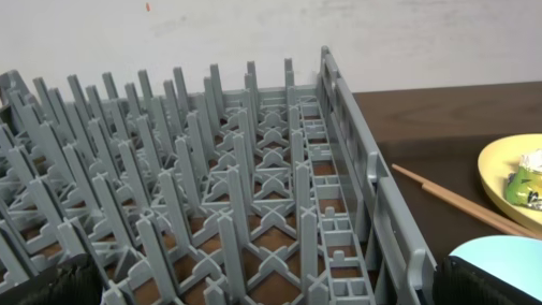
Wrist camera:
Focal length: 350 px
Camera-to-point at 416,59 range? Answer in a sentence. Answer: It's about 0.576 metres away.
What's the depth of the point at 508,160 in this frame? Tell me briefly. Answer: 0.390 metres, roughly.
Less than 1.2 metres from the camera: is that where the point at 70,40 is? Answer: Yes.
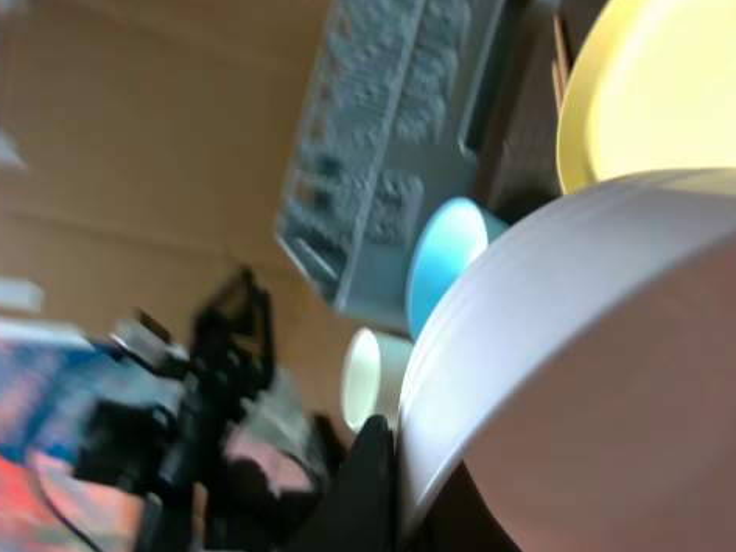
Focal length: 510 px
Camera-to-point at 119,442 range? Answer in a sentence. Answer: It's about 0.459 metres away.
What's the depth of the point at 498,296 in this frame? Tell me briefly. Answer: 0.084 metres, roughly.
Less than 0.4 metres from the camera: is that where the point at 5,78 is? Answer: No.
